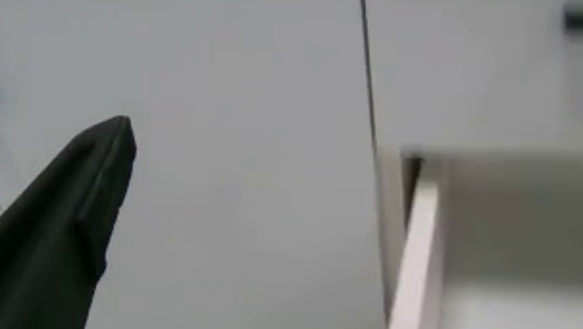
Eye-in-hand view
Q1. The spot at (512, 120) — depth? I need it in centimetres. A rough figure will do. Answer in JSON.
A1. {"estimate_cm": 45}

Q2. farther from camera: the spot at (539, 27) or the spot at (181, 152)? Answer in JSON.
A2. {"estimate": "spot at (181, 152)"}

Q3. is the spot at (170, 285) behind the spot at (370, 66) depth-wise
Answer in JSON.
A3. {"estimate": true}

Q4. What distance separates the spot at (170, 285) from the spot at (264, 72)? I need it in centimetres. A rough figure will do. Answer in JSON.
A4. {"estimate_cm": 26}

